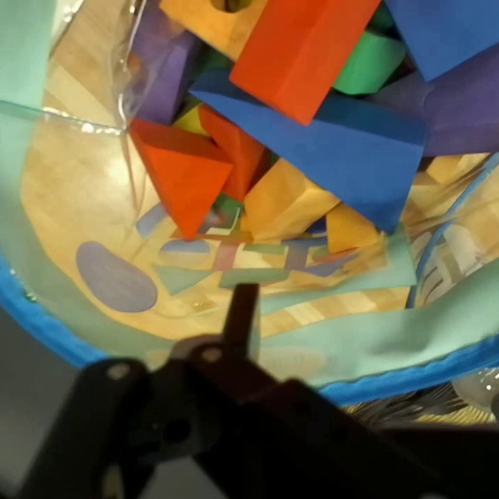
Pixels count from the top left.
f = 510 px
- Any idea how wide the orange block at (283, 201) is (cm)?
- Probably around 4.9cm.
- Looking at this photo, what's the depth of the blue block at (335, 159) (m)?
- Its depth is about 0.311m.
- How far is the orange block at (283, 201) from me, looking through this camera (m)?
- Somewhere near 0.353m.
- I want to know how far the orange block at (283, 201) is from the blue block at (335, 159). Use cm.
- roughly 5.8cm
